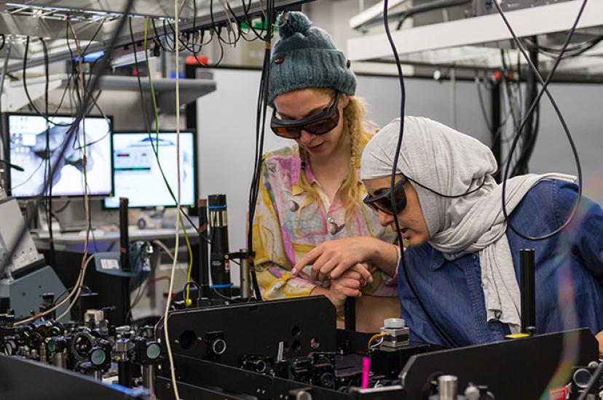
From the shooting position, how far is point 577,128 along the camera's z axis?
13.7 ft

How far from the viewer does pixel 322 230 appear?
1.86m

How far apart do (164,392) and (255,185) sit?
45 cm

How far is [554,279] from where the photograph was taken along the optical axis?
145 centimetres

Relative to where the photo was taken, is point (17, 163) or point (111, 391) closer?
point (111, 391)

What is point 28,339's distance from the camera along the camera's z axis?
4.40ft

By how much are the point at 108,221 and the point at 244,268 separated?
2.80m

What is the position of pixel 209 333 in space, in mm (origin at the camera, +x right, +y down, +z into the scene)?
(-138, 200, 1208)

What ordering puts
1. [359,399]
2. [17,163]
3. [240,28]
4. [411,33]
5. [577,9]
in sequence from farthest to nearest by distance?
[17,163] > [411,33] > [577,9] > [240,28] > [359,399]

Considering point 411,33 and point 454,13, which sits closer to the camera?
point 411,33

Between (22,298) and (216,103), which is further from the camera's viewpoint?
(216,103)

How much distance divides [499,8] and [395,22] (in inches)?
110

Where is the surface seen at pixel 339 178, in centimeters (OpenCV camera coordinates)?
(9, -5, 191)

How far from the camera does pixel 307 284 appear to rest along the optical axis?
1.78m

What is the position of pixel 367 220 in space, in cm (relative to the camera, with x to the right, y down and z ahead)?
(15, 5, 184)

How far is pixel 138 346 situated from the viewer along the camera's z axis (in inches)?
46.1

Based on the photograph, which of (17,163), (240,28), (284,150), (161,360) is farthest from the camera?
(17,163)

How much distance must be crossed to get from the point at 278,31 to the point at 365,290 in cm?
63

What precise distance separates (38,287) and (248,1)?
831 millimetres

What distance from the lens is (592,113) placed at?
416cm

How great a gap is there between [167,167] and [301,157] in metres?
2.55

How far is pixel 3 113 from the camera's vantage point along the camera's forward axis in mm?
3711

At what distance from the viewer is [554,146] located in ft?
14.2
